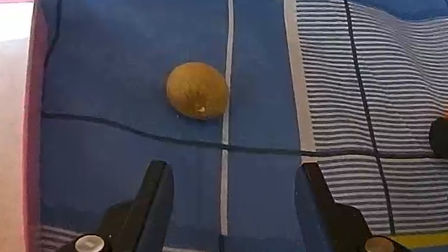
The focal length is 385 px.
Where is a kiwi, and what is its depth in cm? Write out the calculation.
Pixel: (196, 90)
Edges: (165, 91), (228, 91)
Apparent size = 228 - 165 = 63 px
Real size: about 2.9 cm
Distance from the camera = focal length * real size / apparent size = 385 * 2.9 / 63 = 17.7 cm
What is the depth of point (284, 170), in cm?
16.9
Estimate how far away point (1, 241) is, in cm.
12.1
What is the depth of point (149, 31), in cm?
19.9
